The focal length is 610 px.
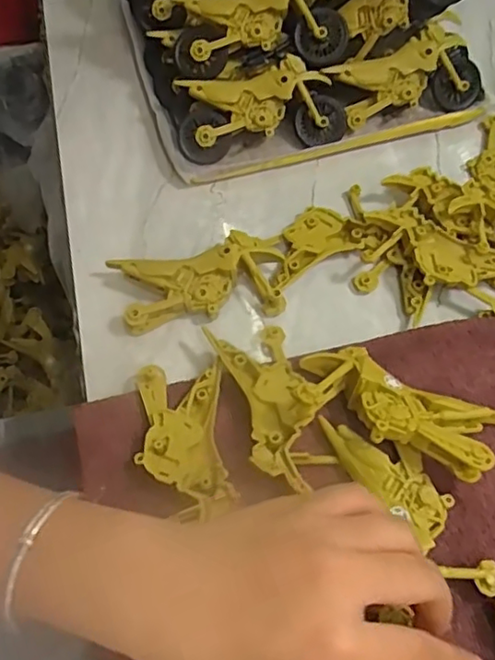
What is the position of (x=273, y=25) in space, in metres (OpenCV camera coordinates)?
(0.018, -0.207, 0.400)

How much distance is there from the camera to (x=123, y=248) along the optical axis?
0.40 meters

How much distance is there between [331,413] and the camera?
336mm

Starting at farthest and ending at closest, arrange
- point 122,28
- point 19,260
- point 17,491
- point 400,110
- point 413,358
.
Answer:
point 19,260 > point 122,28 > point 400,110 > point 413,358 > point 17,491

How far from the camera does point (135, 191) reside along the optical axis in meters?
0.42

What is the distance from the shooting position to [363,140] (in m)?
0.42

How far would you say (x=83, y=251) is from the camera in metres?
0.40

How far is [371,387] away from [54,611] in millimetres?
177

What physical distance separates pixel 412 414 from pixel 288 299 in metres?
0.11

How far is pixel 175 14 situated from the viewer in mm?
416

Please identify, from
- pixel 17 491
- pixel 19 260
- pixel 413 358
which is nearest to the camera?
pixel 17 491

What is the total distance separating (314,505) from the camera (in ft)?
0.86

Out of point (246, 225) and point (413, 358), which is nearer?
point (413, 358)

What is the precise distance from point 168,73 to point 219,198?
105 millimetres

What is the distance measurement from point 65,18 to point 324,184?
10.78 inches

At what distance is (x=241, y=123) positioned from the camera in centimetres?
41.4

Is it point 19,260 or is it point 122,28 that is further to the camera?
point 19,260

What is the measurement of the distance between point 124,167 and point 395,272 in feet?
0.66

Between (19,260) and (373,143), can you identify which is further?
(19,260)

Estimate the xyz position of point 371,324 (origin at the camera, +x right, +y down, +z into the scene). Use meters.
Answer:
(0.074, -0.004, 0.373)

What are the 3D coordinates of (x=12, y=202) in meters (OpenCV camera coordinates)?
(-0.277, -0.151, 0.703)

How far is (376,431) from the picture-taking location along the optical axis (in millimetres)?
309

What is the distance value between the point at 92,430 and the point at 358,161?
0.26m
